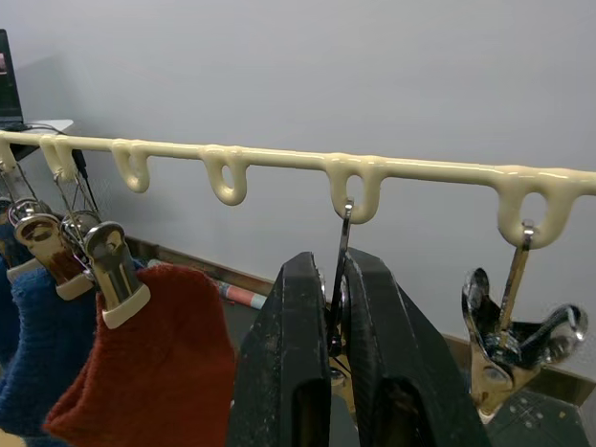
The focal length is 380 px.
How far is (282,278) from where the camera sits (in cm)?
8.3

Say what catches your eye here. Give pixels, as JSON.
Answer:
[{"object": "empty clip", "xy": [511, 344]}, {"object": "hanging metal clip", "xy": [343, 231]}]

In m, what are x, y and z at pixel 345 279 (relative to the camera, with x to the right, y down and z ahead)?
(0.011, 0.013, 0.090)

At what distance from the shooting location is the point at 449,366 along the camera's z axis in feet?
0.210

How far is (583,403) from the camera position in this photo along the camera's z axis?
0.906 metres

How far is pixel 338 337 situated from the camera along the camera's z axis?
3.49 inches

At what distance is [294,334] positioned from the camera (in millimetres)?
66

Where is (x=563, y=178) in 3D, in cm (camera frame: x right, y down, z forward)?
(7.4, -1.3, 10.3)

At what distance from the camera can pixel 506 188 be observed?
10.7cm

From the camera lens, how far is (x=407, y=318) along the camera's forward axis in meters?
0.071

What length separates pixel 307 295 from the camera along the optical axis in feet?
0.248
